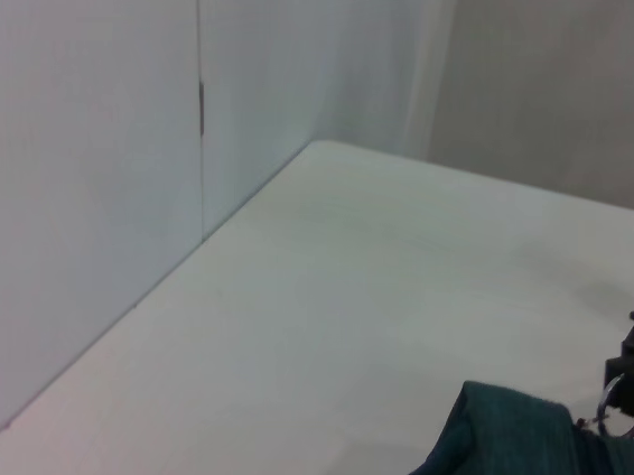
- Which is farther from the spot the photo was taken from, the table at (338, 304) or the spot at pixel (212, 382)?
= table at (338, 304)
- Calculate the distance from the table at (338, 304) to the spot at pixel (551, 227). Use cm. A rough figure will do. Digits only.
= 26
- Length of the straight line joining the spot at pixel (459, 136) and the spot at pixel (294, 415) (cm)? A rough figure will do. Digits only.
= 115
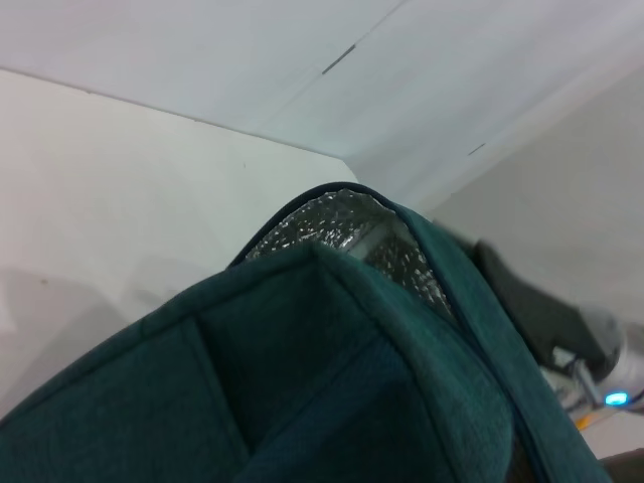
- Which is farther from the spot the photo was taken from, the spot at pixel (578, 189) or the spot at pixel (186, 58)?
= spot at pixel (578, 189)
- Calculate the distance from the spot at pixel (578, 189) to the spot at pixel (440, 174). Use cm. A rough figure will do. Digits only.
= 39
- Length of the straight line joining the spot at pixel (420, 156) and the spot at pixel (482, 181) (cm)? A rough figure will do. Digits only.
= 50
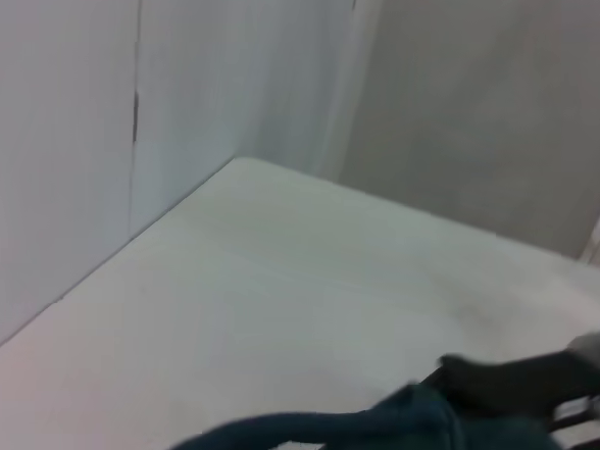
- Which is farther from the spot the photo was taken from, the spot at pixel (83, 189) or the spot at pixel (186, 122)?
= spot at pixel (186, 122)
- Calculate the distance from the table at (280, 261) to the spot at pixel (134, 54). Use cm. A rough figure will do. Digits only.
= 23
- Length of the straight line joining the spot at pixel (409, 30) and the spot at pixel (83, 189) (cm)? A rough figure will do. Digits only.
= 107
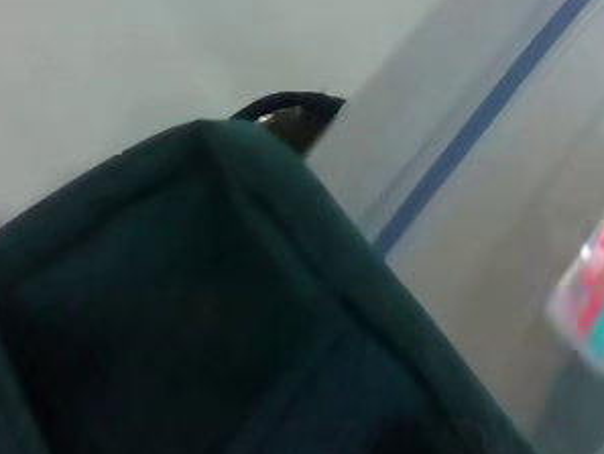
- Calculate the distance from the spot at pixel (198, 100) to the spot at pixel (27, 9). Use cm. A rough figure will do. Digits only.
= 8
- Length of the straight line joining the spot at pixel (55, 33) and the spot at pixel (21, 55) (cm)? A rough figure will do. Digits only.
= 2
